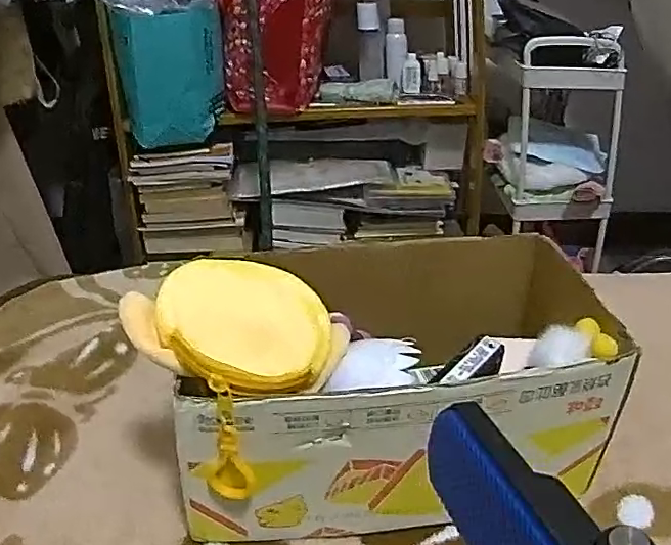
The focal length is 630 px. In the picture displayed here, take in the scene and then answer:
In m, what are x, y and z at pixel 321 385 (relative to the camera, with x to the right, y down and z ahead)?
(-0.006, 0.056, 0.312)

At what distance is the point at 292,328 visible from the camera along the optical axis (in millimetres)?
300

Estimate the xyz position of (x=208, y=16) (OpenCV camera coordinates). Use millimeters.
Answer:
(-202, -433, 993)

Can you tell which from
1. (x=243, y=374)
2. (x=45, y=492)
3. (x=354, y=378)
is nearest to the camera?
(x=243, y=374)

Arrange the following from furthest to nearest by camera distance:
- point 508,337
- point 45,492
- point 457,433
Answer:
point 508,337 > point 45,492 > point 457,433

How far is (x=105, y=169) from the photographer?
1164mm

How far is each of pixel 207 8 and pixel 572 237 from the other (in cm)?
98.9

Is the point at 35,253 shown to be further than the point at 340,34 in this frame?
No

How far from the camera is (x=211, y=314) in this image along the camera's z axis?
0.287m

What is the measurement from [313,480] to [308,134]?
3.100ft

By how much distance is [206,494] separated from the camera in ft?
1.006

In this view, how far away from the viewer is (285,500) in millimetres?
316

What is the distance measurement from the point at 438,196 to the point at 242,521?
0.984 metres

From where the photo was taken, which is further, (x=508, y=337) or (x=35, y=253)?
(x=35, y=253)

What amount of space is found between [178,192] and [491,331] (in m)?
0.825

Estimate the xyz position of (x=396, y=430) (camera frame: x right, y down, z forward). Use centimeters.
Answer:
(3.2, 7.6, 29.9)

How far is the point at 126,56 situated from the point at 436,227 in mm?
684

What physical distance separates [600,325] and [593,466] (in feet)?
0.274

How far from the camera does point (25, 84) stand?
3.303 feet

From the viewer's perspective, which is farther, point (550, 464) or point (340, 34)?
point (340, 34)

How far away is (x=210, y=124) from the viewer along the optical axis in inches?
43.12

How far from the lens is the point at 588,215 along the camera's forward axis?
1065mm

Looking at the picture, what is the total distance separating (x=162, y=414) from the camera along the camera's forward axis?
0.433 metres
